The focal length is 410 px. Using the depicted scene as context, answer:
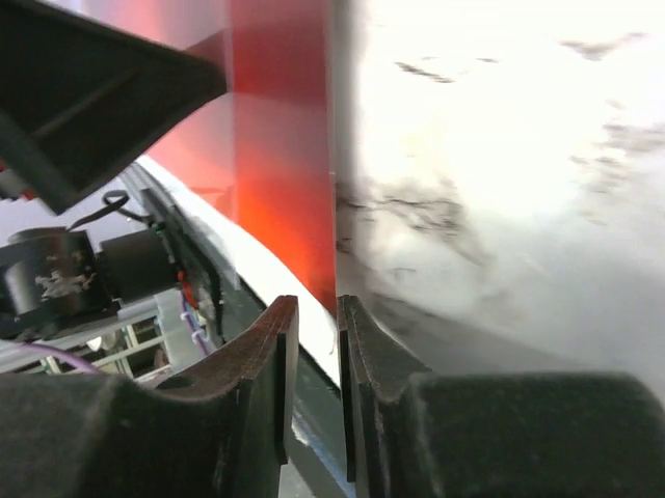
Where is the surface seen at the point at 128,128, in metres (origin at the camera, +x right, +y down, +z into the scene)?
(-0.078, -0.046, 0.152)

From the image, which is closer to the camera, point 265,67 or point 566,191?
point 566,191

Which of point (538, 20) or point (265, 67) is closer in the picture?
point (538, 20)

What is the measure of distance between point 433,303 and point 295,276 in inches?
3.43

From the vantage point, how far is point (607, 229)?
7.5cm

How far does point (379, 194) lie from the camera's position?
126 millimetres

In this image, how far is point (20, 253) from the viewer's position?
12.11 inches

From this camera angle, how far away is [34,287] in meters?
0.306

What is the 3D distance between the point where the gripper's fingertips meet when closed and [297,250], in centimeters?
4.0

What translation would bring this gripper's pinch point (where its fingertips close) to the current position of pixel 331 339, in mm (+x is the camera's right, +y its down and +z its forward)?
(5, 21, 37)

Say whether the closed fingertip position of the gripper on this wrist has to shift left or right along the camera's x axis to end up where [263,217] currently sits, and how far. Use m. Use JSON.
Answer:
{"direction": "left", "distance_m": 0.030}

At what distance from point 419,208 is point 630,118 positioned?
54 mm

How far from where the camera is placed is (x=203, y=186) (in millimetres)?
272

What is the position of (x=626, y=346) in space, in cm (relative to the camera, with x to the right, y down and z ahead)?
(5.7, 1.9, 7.9)

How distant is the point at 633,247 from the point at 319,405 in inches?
7.61

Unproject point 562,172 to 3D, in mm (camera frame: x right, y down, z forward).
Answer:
(44, -15, 78)

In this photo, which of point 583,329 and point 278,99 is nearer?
point 583,329

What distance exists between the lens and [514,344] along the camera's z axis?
101 millimetres

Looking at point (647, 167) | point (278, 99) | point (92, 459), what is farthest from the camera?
point (278, 99)

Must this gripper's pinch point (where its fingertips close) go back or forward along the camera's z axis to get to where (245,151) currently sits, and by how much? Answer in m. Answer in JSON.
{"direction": "forward", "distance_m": 0.045}

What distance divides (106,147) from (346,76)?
92 millimetres

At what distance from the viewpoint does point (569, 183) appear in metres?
0.078

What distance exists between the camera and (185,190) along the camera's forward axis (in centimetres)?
31.5

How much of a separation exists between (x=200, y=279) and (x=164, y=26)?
19.3cm

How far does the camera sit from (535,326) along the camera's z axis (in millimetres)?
94

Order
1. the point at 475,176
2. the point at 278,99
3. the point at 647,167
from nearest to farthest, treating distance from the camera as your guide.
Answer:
the point at 647,167 < the point at 475,176 < the point at 278,99

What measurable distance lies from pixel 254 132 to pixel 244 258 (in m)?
0.093
